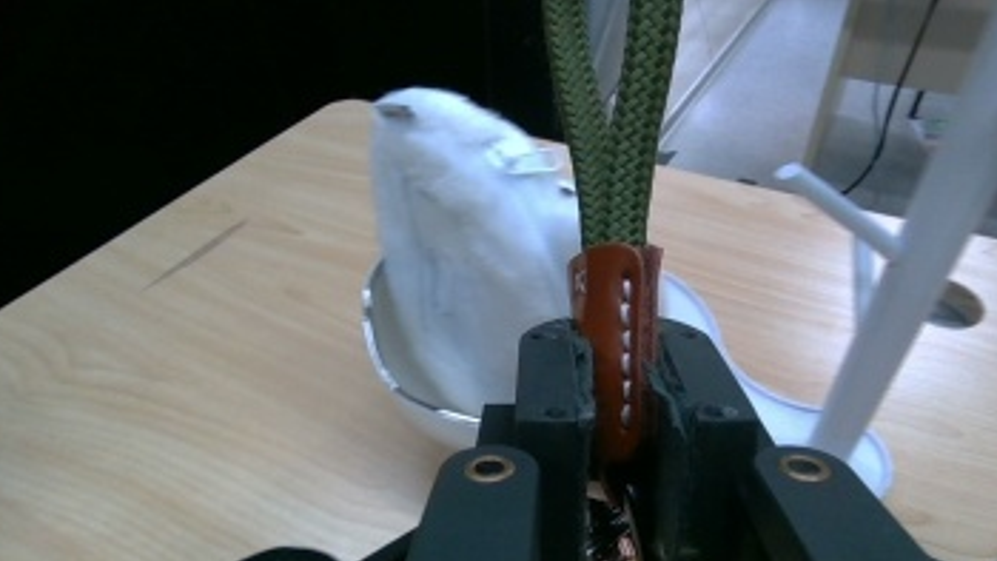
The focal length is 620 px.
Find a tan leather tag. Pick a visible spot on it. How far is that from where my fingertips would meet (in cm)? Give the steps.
Where the fingertips would meet: pixel (608, 374), depth ≈ 11.2 cm
Tan leather tag: pixel (613, 269), depth ≈ 9.0 cm
Forward = object depth − fingertip depth = 9.0 − 11.2 = -2.2 cm
Right of the fingertips ≈ -0.1 cm
Down from the fingertips ≈ -1.7 cm
Straight-line distance = √(forward² + right² + down²) = √((-2.2)² + (-0.1)² + (-1.7)²) = 2.8 cm
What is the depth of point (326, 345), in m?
0.37
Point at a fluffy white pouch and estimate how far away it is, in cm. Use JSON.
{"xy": [474, 203], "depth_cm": 19.7}
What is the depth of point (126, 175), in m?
1.01
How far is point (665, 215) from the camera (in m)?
0.46
